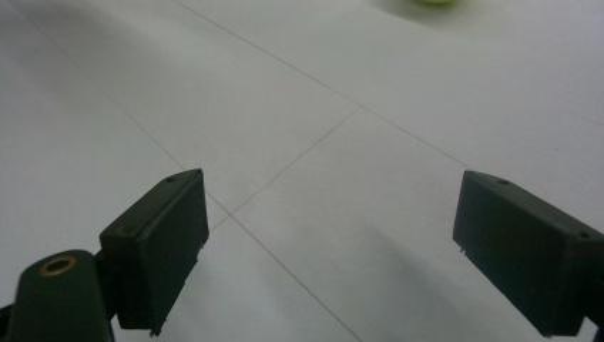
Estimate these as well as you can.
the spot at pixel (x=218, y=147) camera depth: 16 centimeters
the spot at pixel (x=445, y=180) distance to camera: 14 centimeters
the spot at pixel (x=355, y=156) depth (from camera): 15 centimeters
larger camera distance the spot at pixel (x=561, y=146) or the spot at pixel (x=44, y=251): The spot at pixel (x=561, y=146)
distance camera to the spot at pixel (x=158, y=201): 7 centimeters
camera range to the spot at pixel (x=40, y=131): 17 centimeters
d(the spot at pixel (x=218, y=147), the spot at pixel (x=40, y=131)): 10 centimeters
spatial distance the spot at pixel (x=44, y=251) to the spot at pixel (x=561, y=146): 24 centimeters
